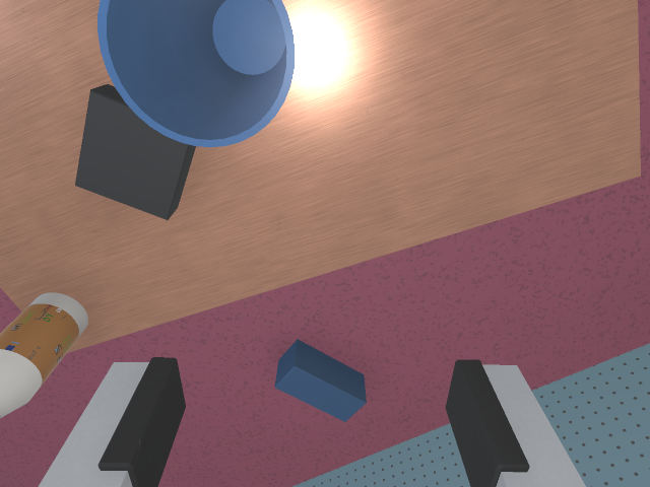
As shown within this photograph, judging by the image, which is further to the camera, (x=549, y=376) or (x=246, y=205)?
(x=549, y=376)

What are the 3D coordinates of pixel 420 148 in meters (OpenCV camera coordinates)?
(0.064, -0.064, 0.283)

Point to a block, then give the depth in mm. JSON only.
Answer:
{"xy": [321, 380], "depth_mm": 344}

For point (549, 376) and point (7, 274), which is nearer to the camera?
point (7, 274)

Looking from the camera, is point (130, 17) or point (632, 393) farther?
point (632, 393)

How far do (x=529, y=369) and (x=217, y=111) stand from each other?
1.133 ft

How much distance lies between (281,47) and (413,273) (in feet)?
0.617

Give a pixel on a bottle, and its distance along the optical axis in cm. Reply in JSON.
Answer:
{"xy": [37, 346], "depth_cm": 30.1}

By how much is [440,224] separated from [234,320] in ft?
0.609

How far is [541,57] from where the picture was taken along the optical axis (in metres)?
0.255

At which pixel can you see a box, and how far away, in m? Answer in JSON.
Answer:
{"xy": [130, 157], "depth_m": 0.264}

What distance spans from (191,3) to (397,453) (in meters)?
0.575

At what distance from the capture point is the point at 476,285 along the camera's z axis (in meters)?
0.337

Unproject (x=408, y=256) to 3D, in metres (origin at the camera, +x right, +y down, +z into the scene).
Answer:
(0.064, 0.010, 0.324)

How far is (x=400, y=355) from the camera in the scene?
37.4 cm

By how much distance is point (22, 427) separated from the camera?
42.7 cm

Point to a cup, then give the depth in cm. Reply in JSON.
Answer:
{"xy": [199, 64], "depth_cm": 22.3}

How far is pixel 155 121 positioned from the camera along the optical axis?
0.164 metres

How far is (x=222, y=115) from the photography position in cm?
19.2

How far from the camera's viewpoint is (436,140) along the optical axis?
0.280 m

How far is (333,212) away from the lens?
30.6cm
